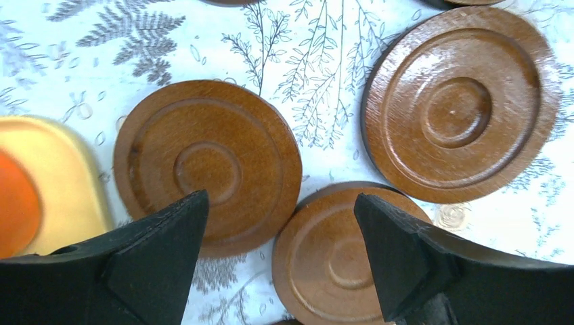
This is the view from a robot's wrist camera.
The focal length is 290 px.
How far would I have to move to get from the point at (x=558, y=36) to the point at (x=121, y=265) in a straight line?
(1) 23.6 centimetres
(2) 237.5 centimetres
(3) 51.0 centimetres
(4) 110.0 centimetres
(1)
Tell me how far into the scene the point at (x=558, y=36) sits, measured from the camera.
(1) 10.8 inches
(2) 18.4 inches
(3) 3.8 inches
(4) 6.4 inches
(4)
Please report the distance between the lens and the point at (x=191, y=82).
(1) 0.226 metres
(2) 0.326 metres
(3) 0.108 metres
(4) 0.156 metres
(4)
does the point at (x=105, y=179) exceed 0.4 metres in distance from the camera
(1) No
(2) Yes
(1)
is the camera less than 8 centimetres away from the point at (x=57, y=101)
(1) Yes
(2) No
(2)
